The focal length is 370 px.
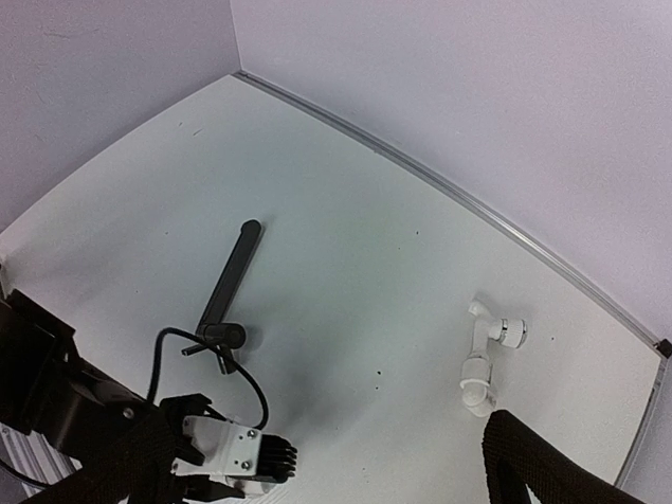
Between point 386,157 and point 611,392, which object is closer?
point 611,392

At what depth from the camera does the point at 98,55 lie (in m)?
0.56

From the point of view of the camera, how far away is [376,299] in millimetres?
487

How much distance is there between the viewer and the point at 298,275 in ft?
1.67

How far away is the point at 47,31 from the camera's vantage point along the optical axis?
44.3 centimetres

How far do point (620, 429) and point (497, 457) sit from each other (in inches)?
19.40

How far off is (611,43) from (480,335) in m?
0.40

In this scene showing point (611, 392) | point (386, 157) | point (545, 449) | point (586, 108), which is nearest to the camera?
point (545, 449)

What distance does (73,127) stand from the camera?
2.010 ft

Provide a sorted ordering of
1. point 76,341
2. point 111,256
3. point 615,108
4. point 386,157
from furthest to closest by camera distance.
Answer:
point 386,157, point 111,256, point 76,341, point 615,108

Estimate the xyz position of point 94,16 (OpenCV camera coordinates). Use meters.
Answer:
(-0.472, -0.465, 0.503)

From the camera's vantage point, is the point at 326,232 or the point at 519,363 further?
the point at 326,232

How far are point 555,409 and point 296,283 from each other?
1.300ft

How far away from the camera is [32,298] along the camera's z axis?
48.1cm

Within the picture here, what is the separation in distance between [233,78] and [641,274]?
37.60 inches

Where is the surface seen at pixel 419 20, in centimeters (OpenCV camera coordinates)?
(12.6, -34.5, 46.1)

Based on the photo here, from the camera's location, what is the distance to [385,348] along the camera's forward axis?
449mm

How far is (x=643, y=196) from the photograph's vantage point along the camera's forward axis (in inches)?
14.52

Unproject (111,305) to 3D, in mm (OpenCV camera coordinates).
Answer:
(-341, 81, 479)

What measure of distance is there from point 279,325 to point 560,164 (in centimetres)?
45.5

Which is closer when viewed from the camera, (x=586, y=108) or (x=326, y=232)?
(x=586, y=108)

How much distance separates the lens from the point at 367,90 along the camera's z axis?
630mm

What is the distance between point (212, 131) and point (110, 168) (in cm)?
23.3
